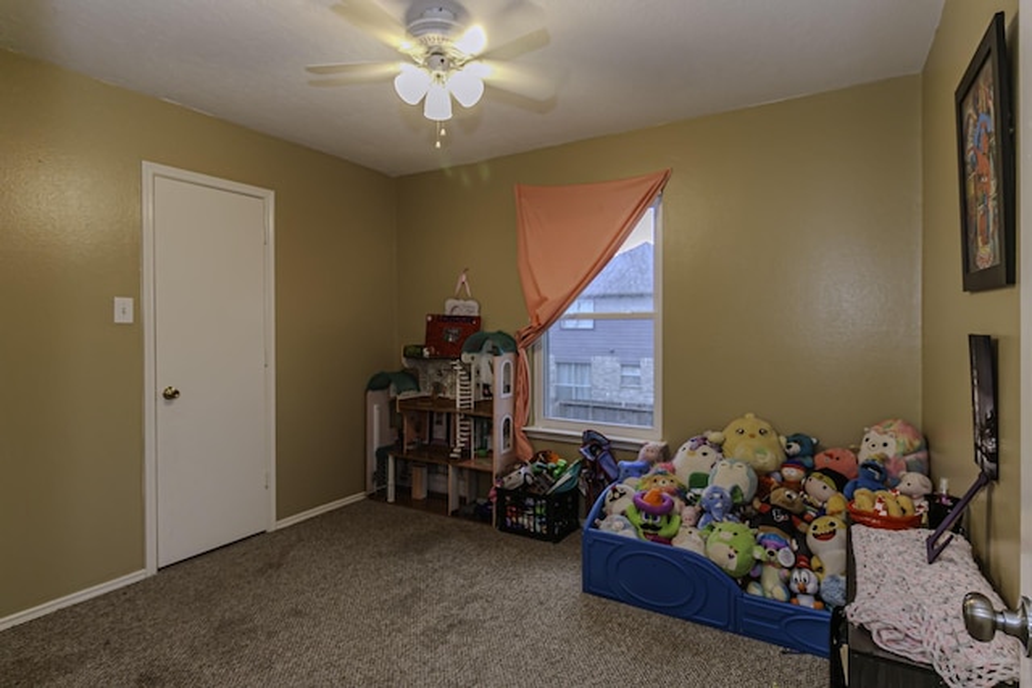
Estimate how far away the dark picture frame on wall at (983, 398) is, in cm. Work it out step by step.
Edges: (983, 334), (989, 479)
Real size ≈ 35.6 cm
Size in the image = √((989 − 983)² + (479 − 334)²) = 145 px
Focal length ≈ 550 px
Depth = focal length × real size ÷ size in the image = 550 × 35.6 ÷ 145 = 135.0 cm
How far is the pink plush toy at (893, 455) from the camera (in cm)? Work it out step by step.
Edges: (857, 453), (928, 453)
Real size ≈ 30.7 cm
Size in the image = 928 − 857 = 71 px
Depth = focal length × real size ÷ size in the image = 550 × 30.7 ÷ 71 = 237.8 cm
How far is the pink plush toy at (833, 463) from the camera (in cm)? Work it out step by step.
Edges: (815, 454), (858, 467)
Real size ≈ 20.8 cm
Size in the image = √((858 − 815)² + (467 − 454)²) = 45 px
Depth = focal length × real size ÷ size in the image = 550 × 20.8 ÷ 45 = 254.2 cm
